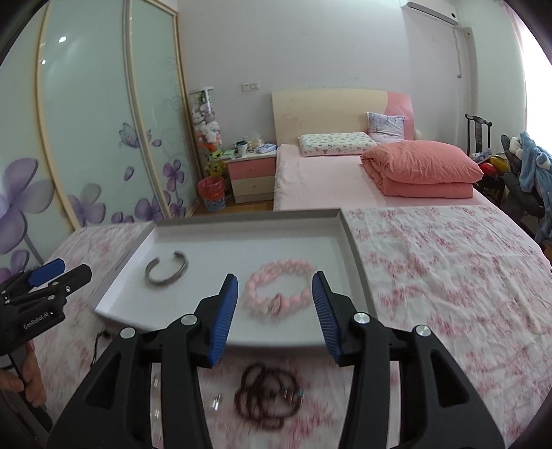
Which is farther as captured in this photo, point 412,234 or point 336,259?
point 412,234

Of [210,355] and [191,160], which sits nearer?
[210,355]

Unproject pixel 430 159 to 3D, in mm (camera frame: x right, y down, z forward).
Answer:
(816, -340, 873)

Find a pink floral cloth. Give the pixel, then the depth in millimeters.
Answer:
[431,270], 220 millimeters

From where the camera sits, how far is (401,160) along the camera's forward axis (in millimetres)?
913

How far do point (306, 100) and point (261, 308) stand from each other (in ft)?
6.703

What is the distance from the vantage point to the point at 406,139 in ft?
5.923

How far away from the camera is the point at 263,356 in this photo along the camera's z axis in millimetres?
162

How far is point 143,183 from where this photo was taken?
1.302 m

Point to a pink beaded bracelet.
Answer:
(278, 292)

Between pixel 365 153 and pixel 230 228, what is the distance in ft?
4.244

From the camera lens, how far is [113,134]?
95.9 centimetres

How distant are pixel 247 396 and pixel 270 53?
2.300 meters

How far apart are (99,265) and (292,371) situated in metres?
0.382

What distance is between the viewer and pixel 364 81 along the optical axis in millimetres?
1668

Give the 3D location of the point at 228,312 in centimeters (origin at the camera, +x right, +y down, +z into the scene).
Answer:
(-2.2, 4.2, 9.4)

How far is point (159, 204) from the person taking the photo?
149.3 cm

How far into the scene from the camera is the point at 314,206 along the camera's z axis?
1006 mm

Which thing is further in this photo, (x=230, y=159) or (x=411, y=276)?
(x=230, y=159)
